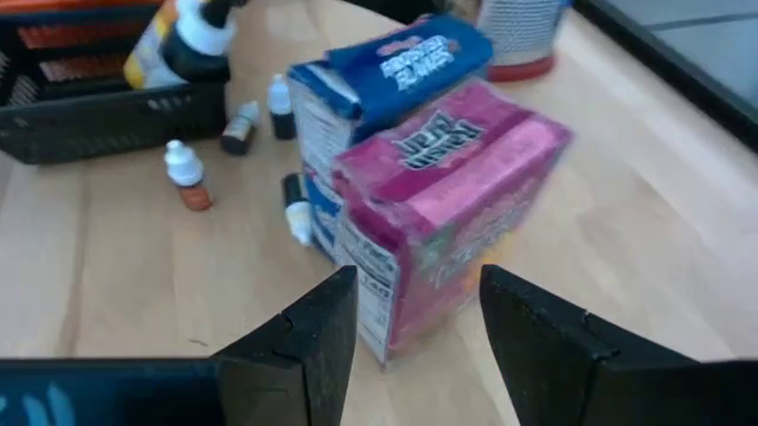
shift to point the jaws at the pink carton at 450,188 (inches; count right and up as positive) = (0.4, 0.9)
the pink carton at 450,188 observed depth (inches) = 4.4
